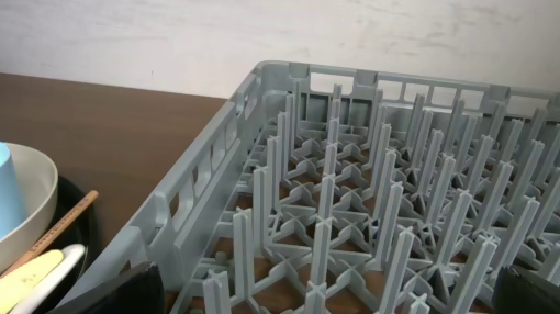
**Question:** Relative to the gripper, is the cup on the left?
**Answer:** yes

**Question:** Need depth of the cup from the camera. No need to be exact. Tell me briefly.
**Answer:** Maybe 264 millimeters.

